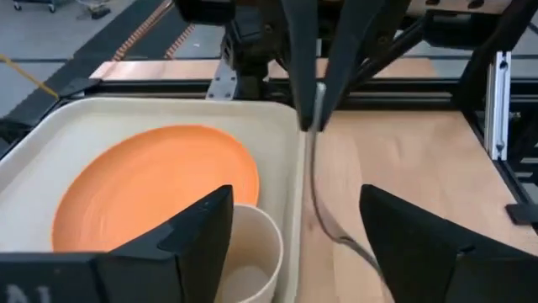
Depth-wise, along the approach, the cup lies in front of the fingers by 5 inches.
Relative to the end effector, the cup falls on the left.
